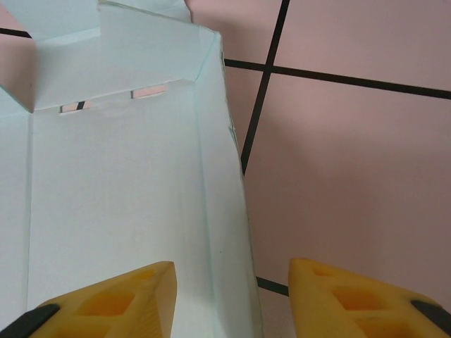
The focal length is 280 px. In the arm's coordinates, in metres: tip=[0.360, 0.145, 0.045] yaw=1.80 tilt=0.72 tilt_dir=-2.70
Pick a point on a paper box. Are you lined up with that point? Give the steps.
Paper box: at (121, 182)
Where the gripper would land if it went straight down: (242, 267)
Gap right in the image ≈ -0.063 m
Gap up in the image ≈ 0.041 m
Image right, in the arm's axes = (cos(yaw), sin(yaw)) = (cos(1.80), sin(1.80)) = (-0.227, 0.974)
Image up, in the arm's axes = (-sin(yaw), cos(yaw)) = (-0.974, -0.227)
Move = gap right * image right + gap up * image up = -0.063 * (-0.227, 0.974) + 0.041 * (-0.974, -0.227) = (-0.026, -0.071) m
Goal = tip + move = (0.360, 0.145) + (-0.026, -0.071) = (0.334, 0.074) m
Length of the move = sqrt((-0.026)^2 + (-0.071)^2) = 0.076 m
Lined up (within 0.02 m)? 0.076 >= 0.02, so no
